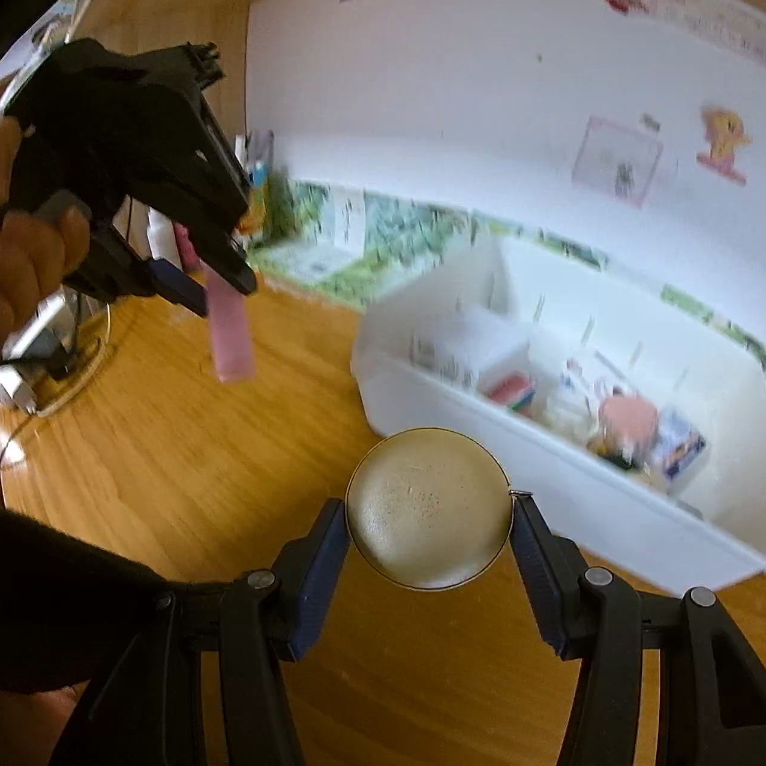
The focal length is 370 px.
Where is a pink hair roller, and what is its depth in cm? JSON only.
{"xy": [231, 335], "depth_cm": 17.5}
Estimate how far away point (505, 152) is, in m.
0.296
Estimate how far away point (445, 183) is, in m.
0.350
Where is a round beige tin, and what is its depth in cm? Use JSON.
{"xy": [429, 508], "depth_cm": 10.9}
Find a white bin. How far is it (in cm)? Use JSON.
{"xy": [606, 520], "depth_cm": 18.7}
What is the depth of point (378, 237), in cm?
44.1
